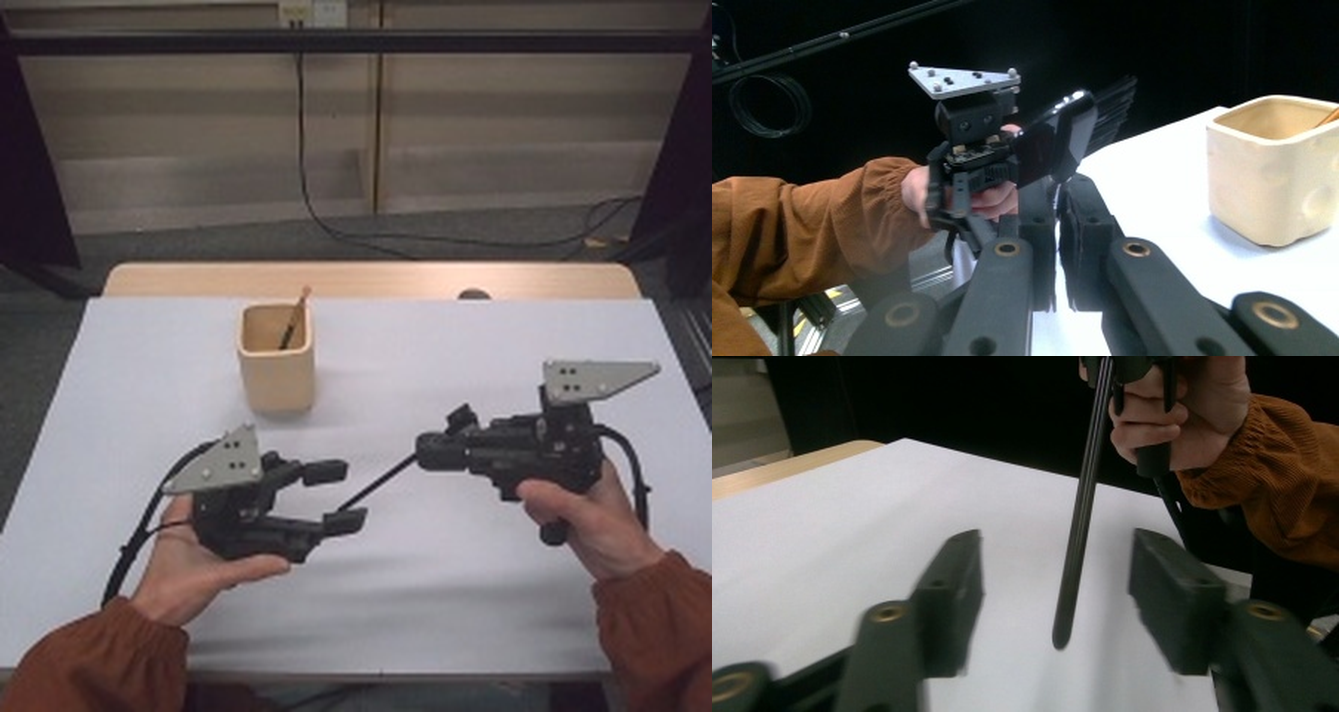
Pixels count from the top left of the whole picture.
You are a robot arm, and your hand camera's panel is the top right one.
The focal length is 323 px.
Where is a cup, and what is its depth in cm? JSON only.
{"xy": [1274, 171], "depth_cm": 24.8}
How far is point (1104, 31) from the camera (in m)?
0.869
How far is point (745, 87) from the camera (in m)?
0.819
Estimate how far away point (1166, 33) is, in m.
0.888
